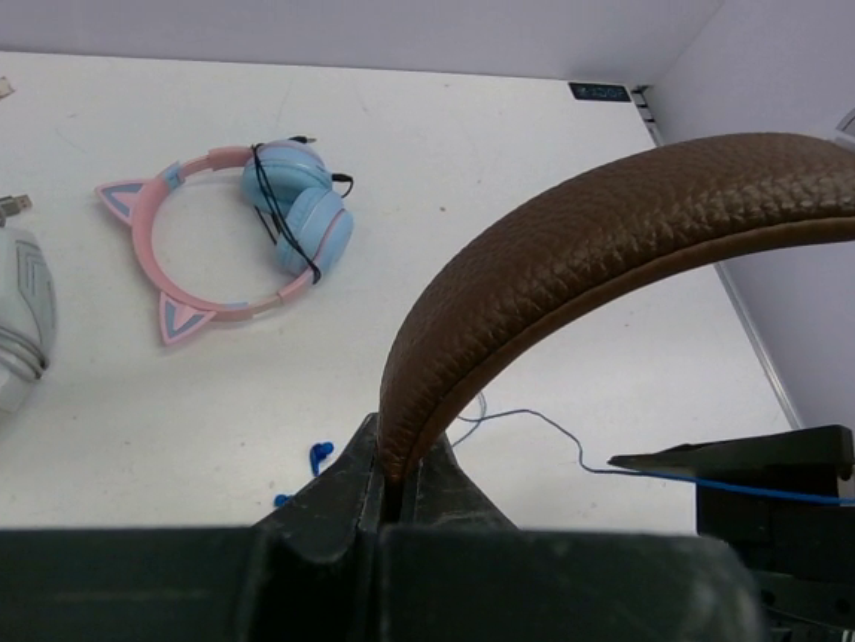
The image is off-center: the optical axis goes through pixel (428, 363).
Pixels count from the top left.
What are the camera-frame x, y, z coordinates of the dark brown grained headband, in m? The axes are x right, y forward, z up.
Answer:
(0.031, 0.079, 0.020)
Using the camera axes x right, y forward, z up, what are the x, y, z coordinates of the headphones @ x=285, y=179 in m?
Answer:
(-0.137, 0.559, 0.176)
